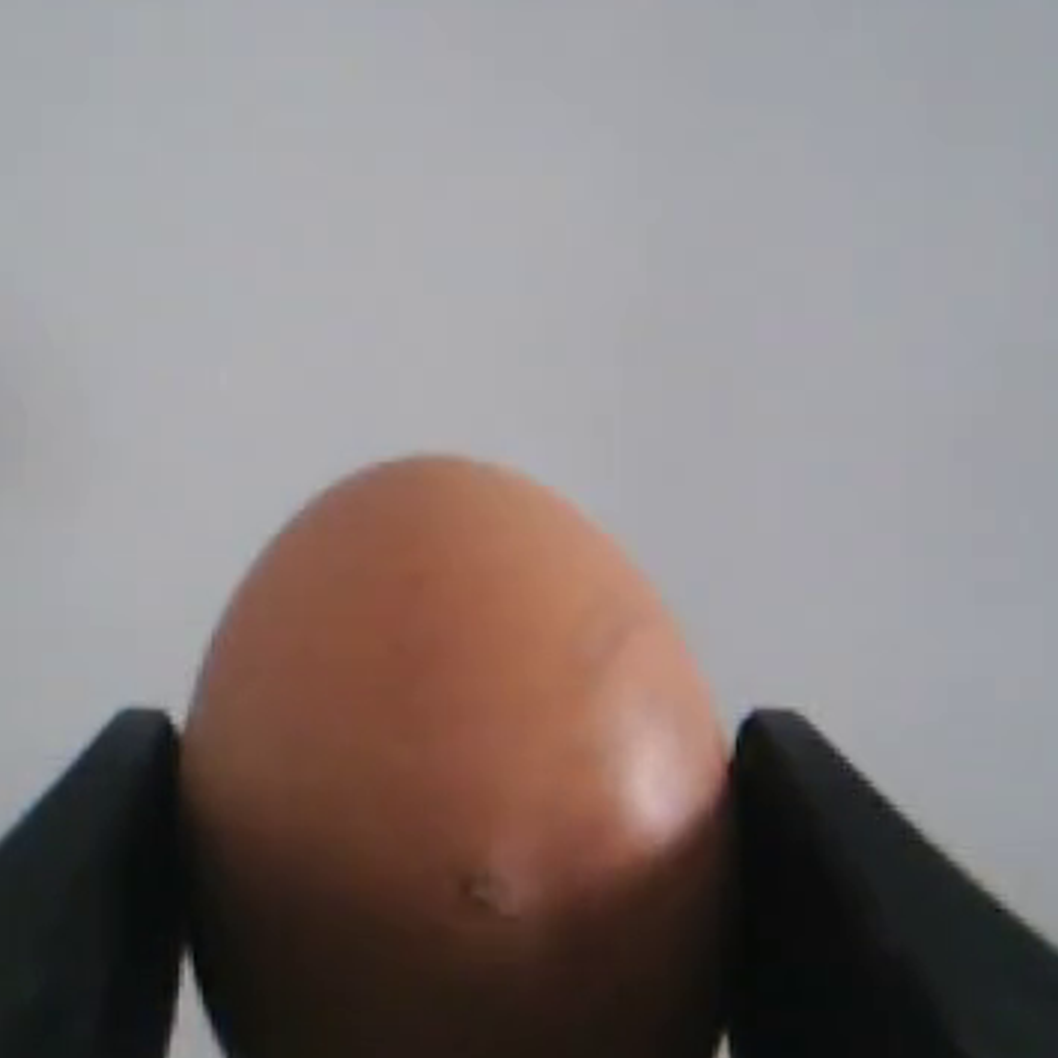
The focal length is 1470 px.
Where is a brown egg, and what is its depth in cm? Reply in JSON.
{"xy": [454, 761], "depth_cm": 9.3}
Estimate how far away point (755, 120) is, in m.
0.469
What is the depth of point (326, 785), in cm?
9.4
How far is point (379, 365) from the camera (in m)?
0.502
